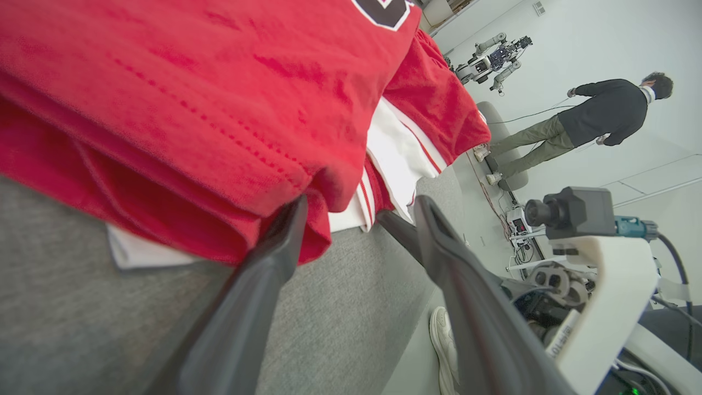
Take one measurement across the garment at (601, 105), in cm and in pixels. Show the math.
True span ≈ 48.5 cm
Edge pixels: (598, 82), (608, 144)
Span in the image = √((608 - 598)² + (144 - 82)²) = 63 px
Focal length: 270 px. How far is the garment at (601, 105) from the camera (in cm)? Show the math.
Distance = focal length × true span / span in the image = 270 × 48.5 / 63 = 207.9 cm
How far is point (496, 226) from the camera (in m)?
2.172
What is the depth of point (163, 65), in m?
0.061
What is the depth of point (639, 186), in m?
2.393
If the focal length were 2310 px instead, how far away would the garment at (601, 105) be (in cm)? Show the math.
Distance = focal length × true span / span in the image = 2310 × 48.5 / 63 = 1778.3 cm
